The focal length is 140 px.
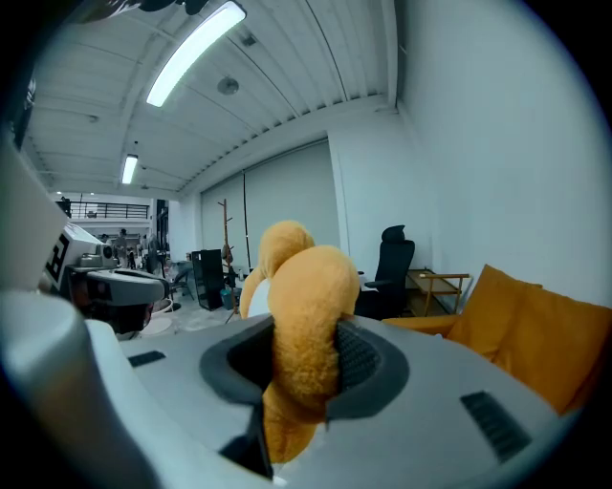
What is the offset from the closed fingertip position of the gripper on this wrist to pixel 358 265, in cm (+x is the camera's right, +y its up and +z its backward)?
(63.6, -20.4, -149.2)

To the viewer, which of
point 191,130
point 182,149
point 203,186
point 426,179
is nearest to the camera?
point 426,179

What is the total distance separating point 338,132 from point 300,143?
2.027 ft

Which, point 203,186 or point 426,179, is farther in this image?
point 203,186

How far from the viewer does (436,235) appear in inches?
43.96

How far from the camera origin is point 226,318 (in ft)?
6.08

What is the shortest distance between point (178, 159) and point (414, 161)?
3873 mm

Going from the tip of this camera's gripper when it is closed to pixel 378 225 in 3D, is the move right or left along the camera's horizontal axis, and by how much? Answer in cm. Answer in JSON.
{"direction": "right", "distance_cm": 82.6}

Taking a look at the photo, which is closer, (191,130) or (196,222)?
(191,130)

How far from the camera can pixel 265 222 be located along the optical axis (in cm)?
237.1

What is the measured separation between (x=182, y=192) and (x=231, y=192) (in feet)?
7.20

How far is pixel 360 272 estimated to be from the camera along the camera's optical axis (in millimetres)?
1482

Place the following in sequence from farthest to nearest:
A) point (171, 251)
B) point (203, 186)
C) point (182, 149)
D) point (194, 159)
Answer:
point (171, 251) → point (203, 186) → point (194, 159) → point (182, 149)

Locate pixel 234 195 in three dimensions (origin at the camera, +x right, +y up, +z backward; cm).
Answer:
(-139.9, 97.0, -270.3)

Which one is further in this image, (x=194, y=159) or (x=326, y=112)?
(x=194, y=159)

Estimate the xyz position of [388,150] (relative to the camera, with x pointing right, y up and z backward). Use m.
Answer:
(0.982, 1.069, -1.359)

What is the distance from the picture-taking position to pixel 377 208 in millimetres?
1474

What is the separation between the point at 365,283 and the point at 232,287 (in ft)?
5.14

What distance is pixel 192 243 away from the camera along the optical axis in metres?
3.22

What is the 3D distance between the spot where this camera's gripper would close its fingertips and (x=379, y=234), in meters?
1.61

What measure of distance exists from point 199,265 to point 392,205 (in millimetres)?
2904

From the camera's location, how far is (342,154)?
1.60 m

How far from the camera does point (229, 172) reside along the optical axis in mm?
2539

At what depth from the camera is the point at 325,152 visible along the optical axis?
1.87m

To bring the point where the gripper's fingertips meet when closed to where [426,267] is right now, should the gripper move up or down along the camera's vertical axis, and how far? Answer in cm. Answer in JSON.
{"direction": "down", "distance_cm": 21.2}

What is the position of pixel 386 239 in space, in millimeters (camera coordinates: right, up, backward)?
(845, 37, -1349)

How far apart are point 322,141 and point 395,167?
1106 millimetres
